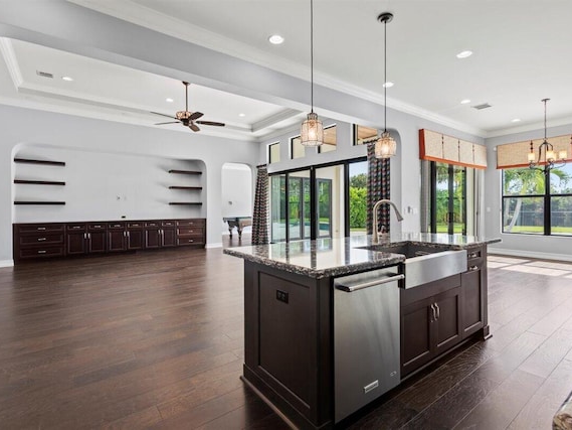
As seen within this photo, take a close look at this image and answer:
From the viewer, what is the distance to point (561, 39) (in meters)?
3.61

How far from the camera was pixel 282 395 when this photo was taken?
74.5 inches

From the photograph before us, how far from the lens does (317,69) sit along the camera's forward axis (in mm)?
4401

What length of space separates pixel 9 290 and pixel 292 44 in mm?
5031

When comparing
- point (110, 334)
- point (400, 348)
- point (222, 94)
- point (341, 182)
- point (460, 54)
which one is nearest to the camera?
point (400, 348)

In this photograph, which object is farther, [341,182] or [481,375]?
[341,182]

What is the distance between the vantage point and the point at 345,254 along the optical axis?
210 centimetres

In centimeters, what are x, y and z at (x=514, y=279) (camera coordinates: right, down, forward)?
(368, 104, 503)

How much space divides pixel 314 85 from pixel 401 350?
3.69 metres

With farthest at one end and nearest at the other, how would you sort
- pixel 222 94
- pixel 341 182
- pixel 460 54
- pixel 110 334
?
pixel 341 182, pixel 222 94, pixel 460 54, pixel 110 334

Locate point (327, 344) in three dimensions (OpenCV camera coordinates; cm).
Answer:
(22, 68, 167)

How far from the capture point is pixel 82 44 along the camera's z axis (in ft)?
9.67

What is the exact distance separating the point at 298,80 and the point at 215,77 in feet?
4.06

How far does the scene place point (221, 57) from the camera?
12.2ft

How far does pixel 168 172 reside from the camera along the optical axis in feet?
29.5

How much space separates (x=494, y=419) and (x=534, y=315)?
222 centimetres

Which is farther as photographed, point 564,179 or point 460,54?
point 564,179

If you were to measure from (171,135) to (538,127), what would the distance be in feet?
28.8

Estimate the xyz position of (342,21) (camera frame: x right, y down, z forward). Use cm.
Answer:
(59, -201, 330)

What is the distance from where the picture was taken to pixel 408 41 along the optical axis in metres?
3.67

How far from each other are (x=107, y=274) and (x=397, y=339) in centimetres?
529

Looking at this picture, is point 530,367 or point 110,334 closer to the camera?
point 530,367

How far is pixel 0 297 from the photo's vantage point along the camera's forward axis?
418 cm
